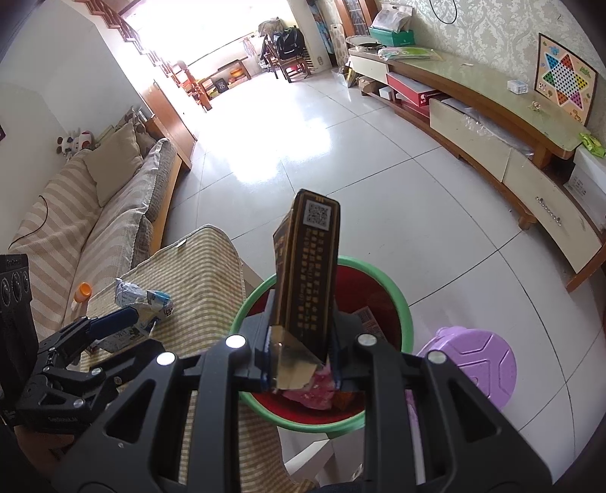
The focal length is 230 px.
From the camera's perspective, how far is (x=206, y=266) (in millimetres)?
380

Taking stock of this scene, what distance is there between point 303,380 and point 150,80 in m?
2.52

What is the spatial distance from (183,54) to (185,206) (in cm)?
348.8

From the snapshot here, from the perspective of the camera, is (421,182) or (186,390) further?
(421,182)

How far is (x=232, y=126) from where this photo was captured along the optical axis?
6.760 feet

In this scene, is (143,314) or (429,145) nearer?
(143,314)

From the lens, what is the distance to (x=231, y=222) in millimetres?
1154

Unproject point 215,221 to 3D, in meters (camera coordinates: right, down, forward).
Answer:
(-0.466, -0.090, 1.205)

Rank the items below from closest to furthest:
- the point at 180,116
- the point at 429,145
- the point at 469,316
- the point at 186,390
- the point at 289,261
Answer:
the point at 186,390
the point at 289,261
the point at 469,316
the point at 429,145
the point at 180,116

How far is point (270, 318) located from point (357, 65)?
176.2 centimetres

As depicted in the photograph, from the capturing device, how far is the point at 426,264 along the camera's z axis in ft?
2.27

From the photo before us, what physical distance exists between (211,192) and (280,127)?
0.72 m

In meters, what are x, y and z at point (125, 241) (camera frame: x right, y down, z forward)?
(-0.737, 0.015, 0.776)

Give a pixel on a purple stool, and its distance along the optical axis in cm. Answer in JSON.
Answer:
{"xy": [477, 360], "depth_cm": 31.3}

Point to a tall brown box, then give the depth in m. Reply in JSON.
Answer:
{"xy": [309, 265], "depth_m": 0.090}

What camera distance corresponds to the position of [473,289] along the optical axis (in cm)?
58.0

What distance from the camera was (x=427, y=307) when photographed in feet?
2.02

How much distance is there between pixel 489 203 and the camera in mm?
706

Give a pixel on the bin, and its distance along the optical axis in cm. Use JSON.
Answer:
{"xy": [401, 303], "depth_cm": 24.6}

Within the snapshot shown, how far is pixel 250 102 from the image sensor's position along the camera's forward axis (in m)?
2.38

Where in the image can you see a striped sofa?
(76, 220)
